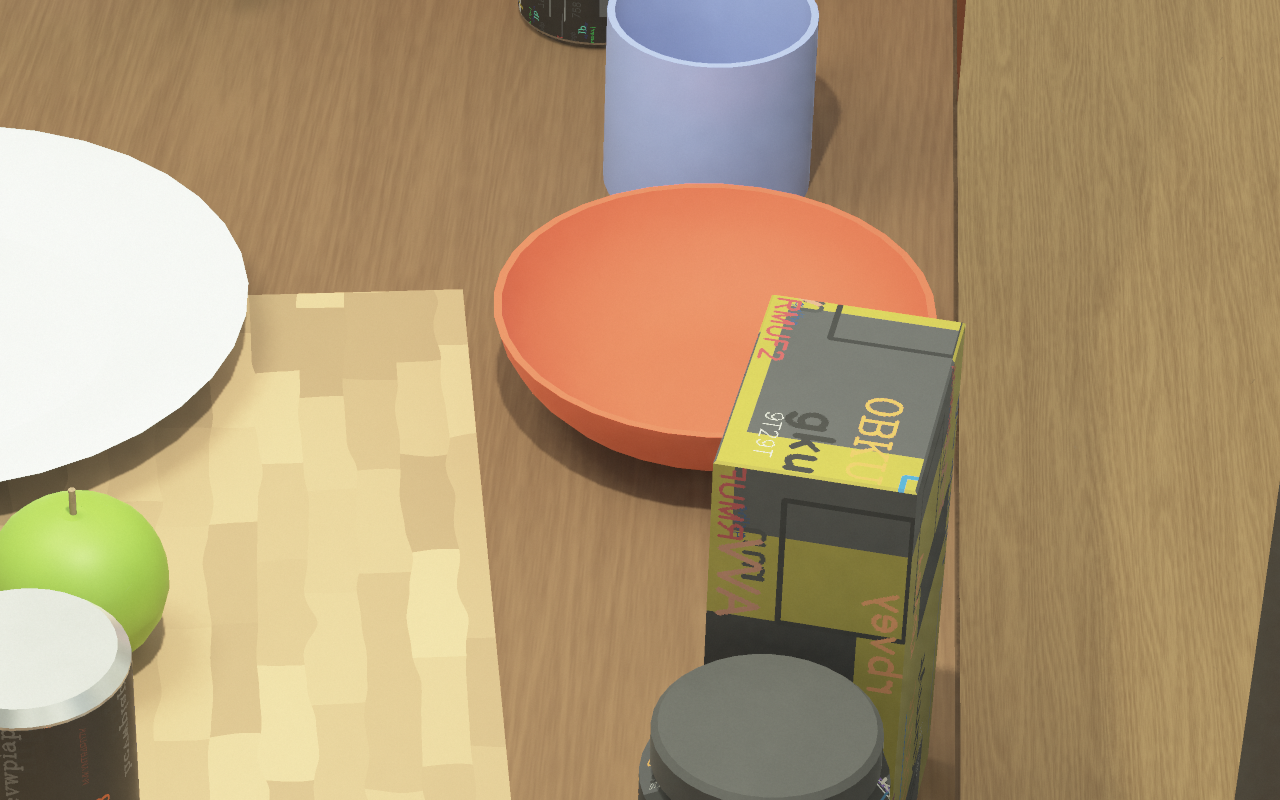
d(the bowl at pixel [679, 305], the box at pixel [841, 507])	0.38 metres
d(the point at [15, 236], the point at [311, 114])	0.15 metres
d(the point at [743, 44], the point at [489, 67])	0.12 metres
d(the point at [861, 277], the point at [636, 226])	0.09 metres
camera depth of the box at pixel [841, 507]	1.31 metres
